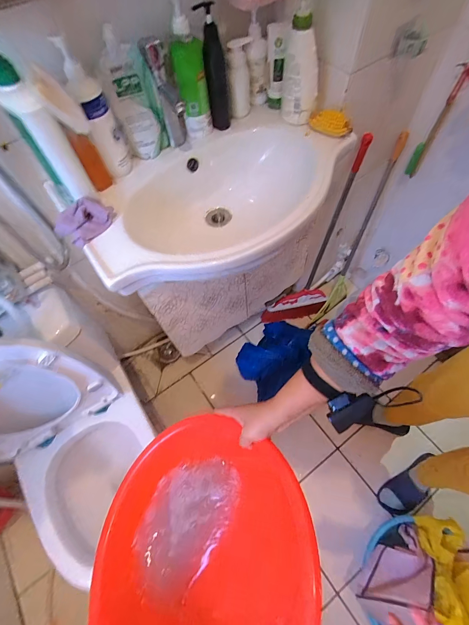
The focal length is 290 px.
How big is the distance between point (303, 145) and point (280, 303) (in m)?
0.73

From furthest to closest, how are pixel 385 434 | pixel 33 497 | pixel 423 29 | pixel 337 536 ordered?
pixel 385 434 → pixel 337 536 → pixel 33 497 → pixel 423 29

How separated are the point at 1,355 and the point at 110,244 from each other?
1.039 feet

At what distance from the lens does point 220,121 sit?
76.7 centimetres

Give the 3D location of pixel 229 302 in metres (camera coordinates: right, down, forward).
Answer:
(-0.014, -0.031, 0.940)

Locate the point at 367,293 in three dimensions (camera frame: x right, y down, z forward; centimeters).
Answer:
(17.7, -2.5, 39.1)

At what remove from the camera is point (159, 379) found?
133.8 cm

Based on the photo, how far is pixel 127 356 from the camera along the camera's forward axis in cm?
137.8

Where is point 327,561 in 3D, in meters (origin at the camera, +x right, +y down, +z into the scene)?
(0.324, 0.871, 1.026)

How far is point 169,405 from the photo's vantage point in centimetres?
132.6

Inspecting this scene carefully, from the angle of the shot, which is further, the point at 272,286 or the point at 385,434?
the point at 385,434

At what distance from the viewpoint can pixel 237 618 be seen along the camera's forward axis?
530 millimetres

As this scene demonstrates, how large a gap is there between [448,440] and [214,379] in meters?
0.97

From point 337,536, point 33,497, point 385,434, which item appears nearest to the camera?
point 33,497

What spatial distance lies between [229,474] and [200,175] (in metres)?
0.71

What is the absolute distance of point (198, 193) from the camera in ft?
2.48

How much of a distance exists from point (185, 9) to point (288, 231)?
1.464ft

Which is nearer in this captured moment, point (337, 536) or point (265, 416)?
point (265, 416)

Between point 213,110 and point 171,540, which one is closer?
point 171,540

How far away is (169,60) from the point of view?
0.57 meters

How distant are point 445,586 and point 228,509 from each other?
656mm

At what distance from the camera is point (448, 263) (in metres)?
0.26

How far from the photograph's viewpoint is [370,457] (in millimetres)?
1167
